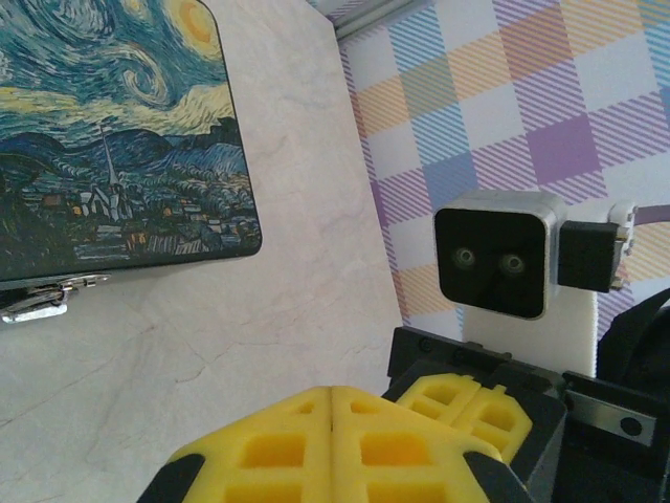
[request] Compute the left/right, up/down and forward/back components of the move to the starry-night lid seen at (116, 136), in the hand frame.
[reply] It needs 104 mm left, 36 mm up and 136 mm forward.
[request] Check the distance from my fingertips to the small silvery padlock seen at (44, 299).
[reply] Around 166 mm, I'd say.
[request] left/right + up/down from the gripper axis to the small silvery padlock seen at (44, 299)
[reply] The alignment correction needed for the small silvery padlock seen at (44, 299) in the gripper's frame is 133 mm left and 31 mm down.
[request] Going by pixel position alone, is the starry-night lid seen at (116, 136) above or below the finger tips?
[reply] In the camera image, the starry-night lid seen at (116, 136) is above the finger tips.
